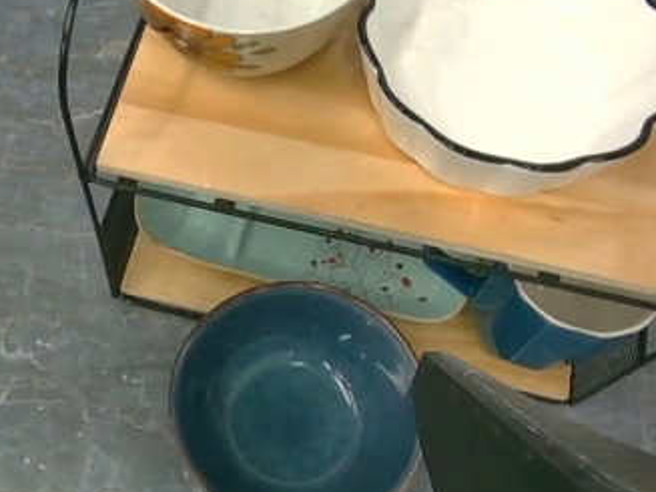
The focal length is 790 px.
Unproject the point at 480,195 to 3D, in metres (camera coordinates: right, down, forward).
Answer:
(0.068, -0.023, 0.372)

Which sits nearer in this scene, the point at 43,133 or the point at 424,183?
the point at 424,183

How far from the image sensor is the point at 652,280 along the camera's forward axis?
0.367 meters

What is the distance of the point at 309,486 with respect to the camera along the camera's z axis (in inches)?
17.97

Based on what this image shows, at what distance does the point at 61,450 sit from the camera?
0.459m

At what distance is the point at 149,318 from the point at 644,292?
28.8 cm

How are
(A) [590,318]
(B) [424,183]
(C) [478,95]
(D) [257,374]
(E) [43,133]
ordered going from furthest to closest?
(E) [43,133] > (D) [257,374] > (A) [590,318] > (B) [424,183] > (C) [478,95]

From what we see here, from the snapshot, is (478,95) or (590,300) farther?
(590,300)

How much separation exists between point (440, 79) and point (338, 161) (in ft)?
0.192

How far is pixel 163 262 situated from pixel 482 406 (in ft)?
1.331

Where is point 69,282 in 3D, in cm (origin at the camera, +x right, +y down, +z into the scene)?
(-17.2, 2.4, 50.4)

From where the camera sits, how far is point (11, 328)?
0.485 meters

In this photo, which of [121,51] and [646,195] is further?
[121,51]

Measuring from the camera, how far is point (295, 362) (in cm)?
48.4

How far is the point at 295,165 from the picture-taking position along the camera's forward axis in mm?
369

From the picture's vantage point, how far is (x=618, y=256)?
0.369 meters

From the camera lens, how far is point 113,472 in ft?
1.502

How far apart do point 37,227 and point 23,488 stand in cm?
17.5

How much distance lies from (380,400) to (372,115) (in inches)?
6.65

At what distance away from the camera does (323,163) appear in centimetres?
37.1

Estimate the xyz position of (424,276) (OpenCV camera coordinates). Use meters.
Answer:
(0.059, 0.019, 0.505)

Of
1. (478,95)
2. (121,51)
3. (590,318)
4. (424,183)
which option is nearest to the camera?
(478,95)

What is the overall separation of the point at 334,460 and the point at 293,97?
215mm
